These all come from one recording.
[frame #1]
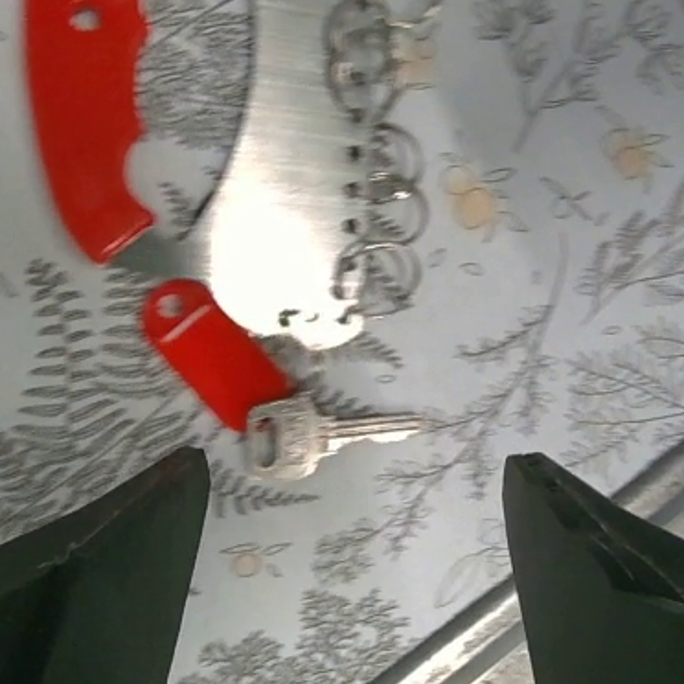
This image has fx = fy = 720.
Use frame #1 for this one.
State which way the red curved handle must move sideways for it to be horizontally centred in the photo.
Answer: right
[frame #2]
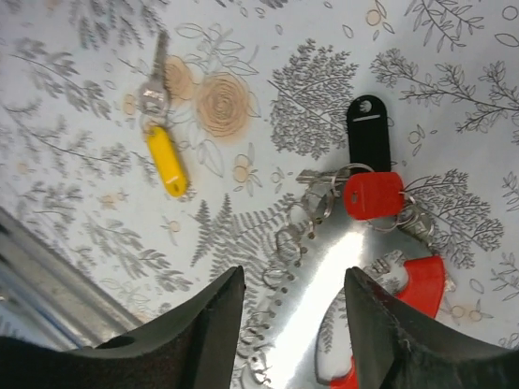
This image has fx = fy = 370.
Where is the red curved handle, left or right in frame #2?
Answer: right
